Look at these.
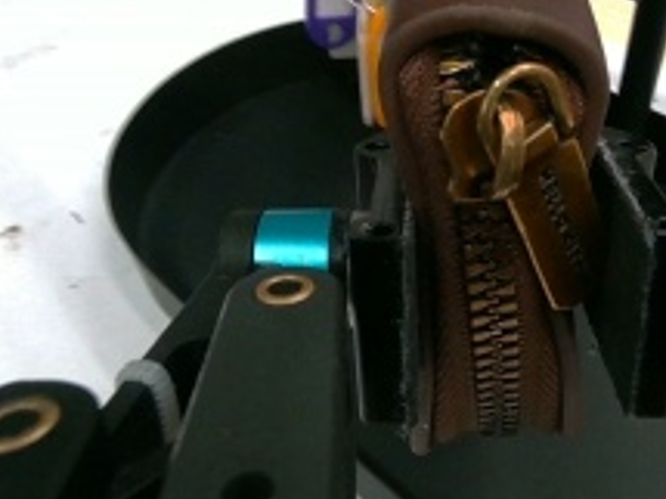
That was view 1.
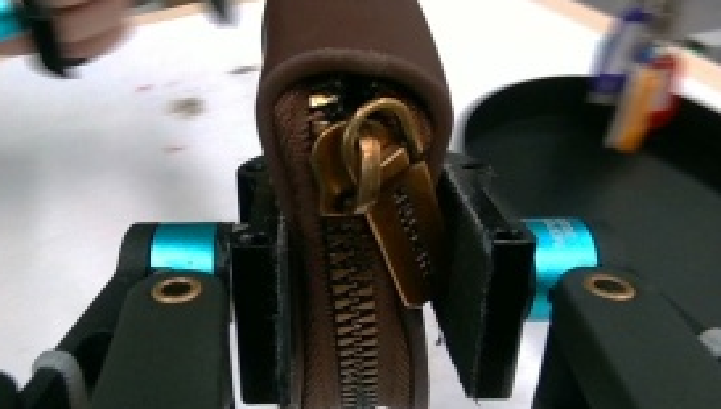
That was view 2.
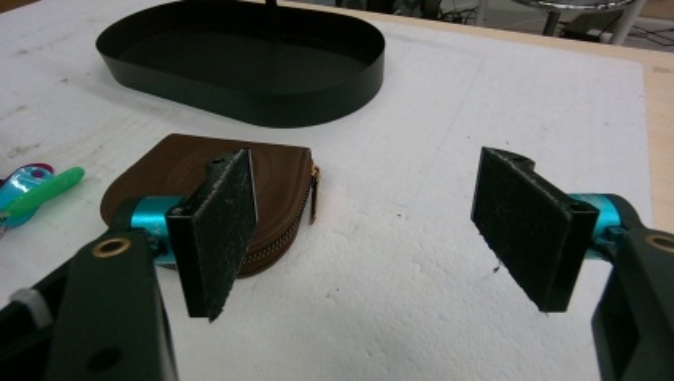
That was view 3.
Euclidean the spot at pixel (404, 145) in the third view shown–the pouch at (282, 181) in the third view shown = 97 mm
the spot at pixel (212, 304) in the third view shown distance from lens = 80 mm
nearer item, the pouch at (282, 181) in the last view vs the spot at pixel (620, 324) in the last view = the spot at pixel (620, 324) in the last view
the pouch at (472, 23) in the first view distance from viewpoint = 83 mm
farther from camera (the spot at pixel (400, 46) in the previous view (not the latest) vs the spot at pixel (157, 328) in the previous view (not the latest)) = the spot at pixel (400, 46) in the previous view (not the latest)
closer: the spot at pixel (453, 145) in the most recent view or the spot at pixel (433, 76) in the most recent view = the spot at pixel (453, 145) in the most recent view
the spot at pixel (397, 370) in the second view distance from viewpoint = 103 mm
